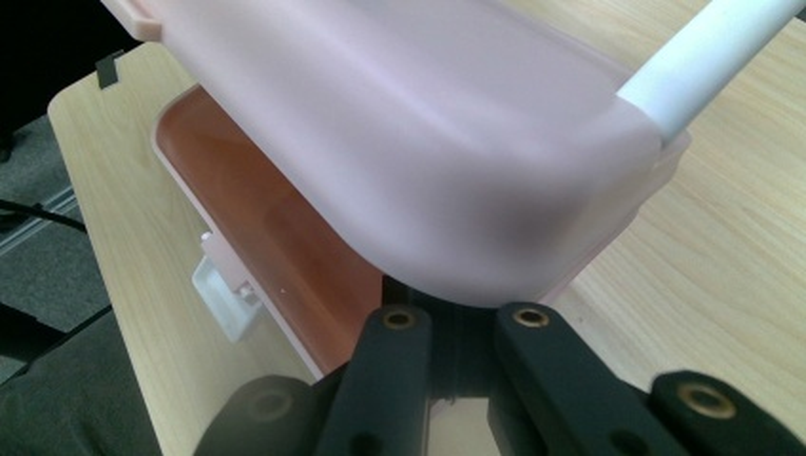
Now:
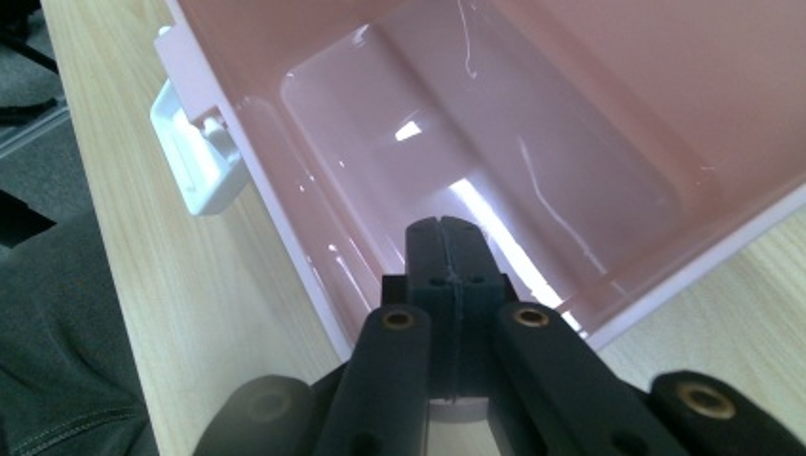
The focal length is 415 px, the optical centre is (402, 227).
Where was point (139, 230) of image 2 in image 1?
[158, 340]
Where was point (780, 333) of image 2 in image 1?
[625, 367]
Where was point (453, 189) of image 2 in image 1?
hidden
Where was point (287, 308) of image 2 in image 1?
hidden
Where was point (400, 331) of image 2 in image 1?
on the gripper
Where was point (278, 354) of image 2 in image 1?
hidden
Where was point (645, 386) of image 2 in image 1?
hidden
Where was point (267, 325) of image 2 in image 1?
hidden
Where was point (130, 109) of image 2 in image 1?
[144, 242]
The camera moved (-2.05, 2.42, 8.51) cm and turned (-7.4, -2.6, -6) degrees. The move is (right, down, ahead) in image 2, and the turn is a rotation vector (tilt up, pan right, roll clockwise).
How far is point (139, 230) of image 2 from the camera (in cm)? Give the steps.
Same point in image 1: (158, 340)
Lens distortion: small
Corrected for the turn = (158, 340) rotated by (7.4, 2.6, 6) degrees = (181, 258)
Shift in x = 181 - 139 = 42 px
Pixels from centre = 181 - 402 = -221 px
Depth = (focal length · move right - pixels from centre · move ahead) / shift = (415 · (-2.05) - (-221) · 8.51) / 42 = (-850.75 - (-1880.71)) / 42 = 1029.96 / 42 = 24.5 cm
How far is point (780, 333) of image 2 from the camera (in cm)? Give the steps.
Same point in image 1: (625, 367)
Lens distortion: small
Corrected for the turn = (625, 367) rotated by (7.4, 2.6, 6) degrees = (628, 335)
Shift in x = 628 - 780 = -152 px
Pixels from centre = 628 - 402 = 226 px
Depth = (focal length · move right - pixels from centre · move ahead) / shift = (415 · (-2.05) - 226 · 8.51) / (-152) = (-850.75 - 1923.26) / (-152) = -2774.01 / (-152) = 18.3 cm
